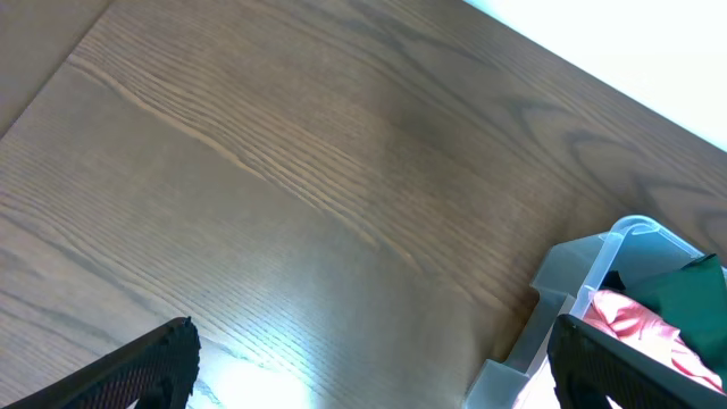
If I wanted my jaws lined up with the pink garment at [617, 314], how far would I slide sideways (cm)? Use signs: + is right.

23.5

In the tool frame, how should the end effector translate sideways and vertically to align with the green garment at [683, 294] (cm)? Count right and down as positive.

28.7, 14.4

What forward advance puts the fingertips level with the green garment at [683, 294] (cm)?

18.8

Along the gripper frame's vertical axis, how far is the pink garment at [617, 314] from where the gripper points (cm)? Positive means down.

16.7

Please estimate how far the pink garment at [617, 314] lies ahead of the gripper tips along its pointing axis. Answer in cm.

18.9

